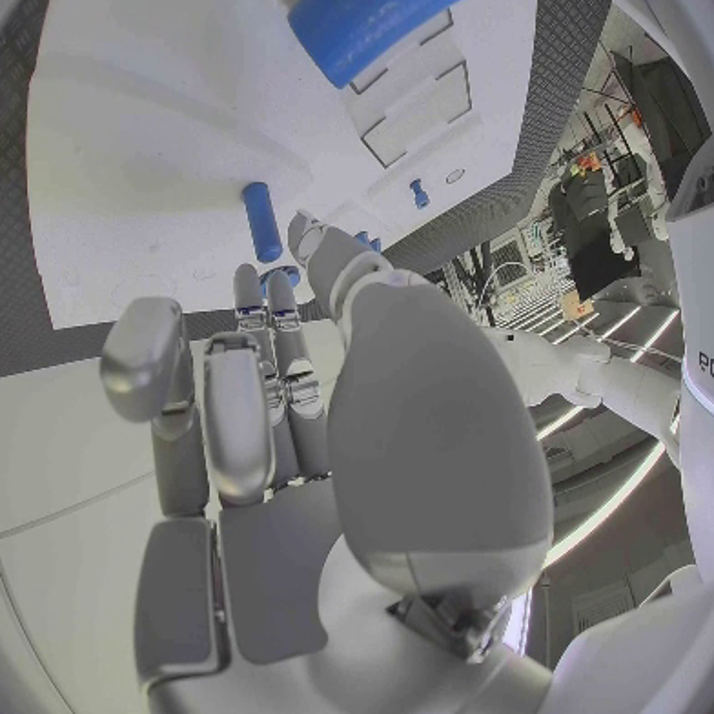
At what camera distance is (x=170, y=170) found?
8.9cm

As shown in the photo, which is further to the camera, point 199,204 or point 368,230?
point 368,230

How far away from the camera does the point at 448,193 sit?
250 millimetres

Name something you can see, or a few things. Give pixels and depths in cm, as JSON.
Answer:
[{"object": "small blue peg", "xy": [261, 223], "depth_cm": 12.3}]

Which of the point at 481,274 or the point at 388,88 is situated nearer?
the point at 388,88

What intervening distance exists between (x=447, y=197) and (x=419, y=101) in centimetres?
17.6

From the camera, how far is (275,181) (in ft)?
0.45

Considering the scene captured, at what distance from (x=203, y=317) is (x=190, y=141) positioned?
26.6 cm

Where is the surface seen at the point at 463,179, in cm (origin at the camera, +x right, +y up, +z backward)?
(12.0, 15.5, -22.8)

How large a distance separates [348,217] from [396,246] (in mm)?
168

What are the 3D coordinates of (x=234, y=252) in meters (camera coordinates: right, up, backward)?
(-0.109, 0.073, -0.192)

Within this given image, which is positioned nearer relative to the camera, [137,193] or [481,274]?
[137,193]

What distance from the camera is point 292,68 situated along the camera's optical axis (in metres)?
0.08

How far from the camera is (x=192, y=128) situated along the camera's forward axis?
0.255 feet

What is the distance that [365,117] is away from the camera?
0.11 m

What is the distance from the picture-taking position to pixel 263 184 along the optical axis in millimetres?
129

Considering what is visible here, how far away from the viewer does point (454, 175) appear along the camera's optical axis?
0.704 ft

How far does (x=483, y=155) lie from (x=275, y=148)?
0.677 ft
